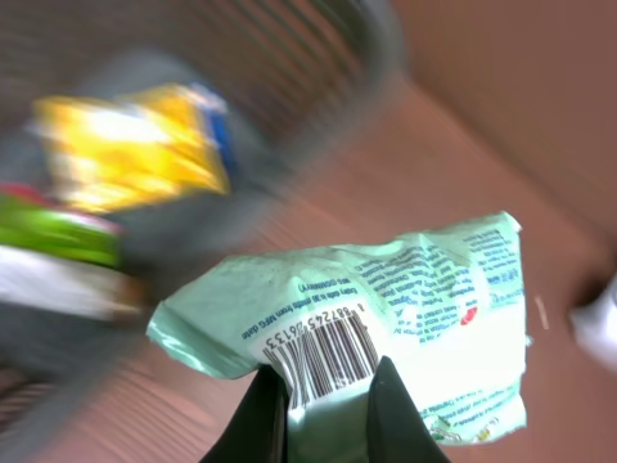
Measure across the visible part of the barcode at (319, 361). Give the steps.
True span ≈ 1.8 cm
Endpoints: (285, 376), (370, 340)
Span in the image = √((370 − 285)² + (376 − 340)²) = 92 px
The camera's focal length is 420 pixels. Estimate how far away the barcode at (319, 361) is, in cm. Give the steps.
Depth = focal length × true span ÷ span in the image = 420 × 1.8 ÷ 92 = 8.2 cm
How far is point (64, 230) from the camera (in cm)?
41.0
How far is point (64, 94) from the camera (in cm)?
44.0
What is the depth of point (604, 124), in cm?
52.3
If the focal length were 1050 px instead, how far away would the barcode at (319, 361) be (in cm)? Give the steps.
Depth = focal length × true span ÷ span in the image = 1050 × 1.8 ÷ 92 = 20.5 cm
